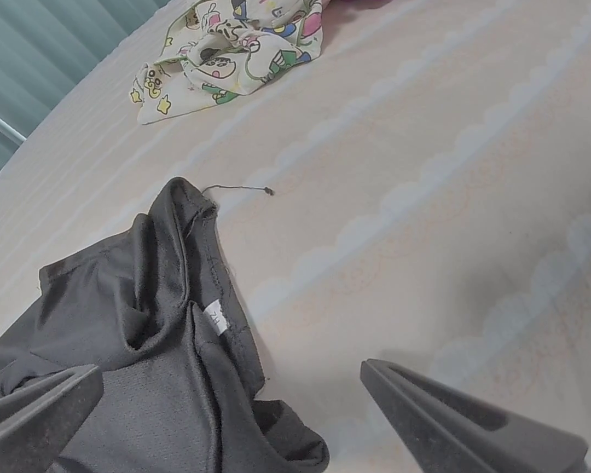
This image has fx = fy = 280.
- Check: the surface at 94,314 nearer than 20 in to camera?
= Yes
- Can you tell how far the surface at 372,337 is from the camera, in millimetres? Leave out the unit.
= 123
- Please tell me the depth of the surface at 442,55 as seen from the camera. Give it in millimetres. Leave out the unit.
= 189
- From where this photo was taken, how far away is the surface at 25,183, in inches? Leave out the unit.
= 19.2
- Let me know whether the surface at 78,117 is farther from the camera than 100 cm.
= No
